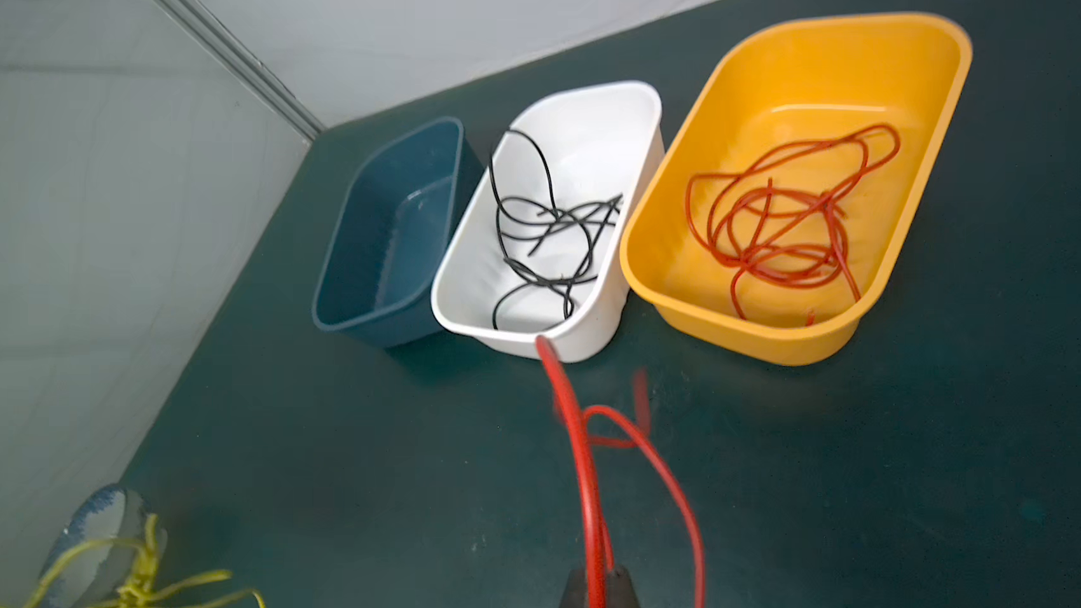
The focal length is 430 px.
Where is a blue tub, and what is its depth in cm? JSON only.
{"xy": [414, 183], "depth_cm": 54.3}
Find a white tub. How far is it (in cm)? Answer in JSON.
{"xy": [592, 128], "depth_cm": 42.5}
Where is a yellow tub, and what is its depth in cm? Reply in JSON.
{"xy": [809, 80], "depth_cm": 35.0}
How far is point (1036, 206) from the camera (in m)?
0.268
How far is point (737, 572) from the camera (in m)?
0.250
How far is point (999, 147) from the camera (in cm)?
29.3
